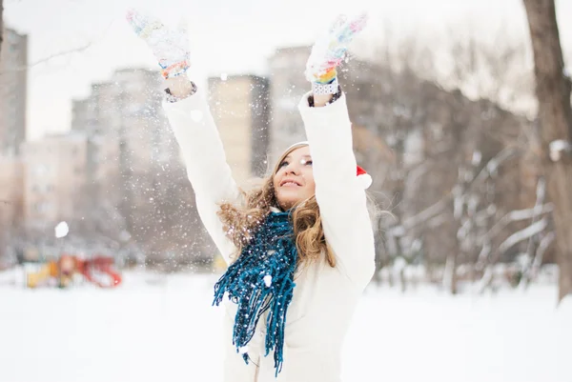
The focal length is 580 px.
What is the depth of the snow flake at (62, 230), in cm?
331.6
